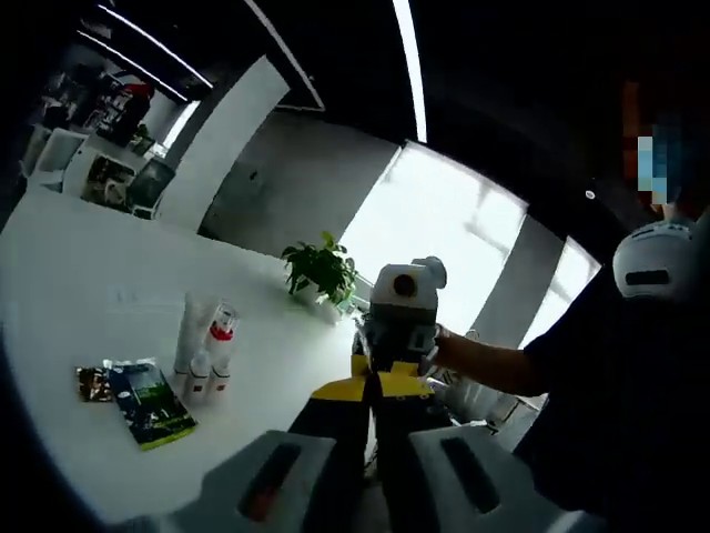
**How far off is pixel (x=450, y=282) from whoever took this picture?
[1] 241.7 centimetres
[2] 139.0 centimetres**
[1] 241.7 centimetres

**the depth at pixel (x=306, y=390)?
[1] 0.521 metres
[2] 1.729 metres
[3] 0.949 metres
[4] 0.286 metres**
[1] 0.521 metres

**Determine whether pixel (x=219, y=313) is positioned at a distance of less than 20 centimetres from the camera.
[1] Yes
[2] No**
[2] No

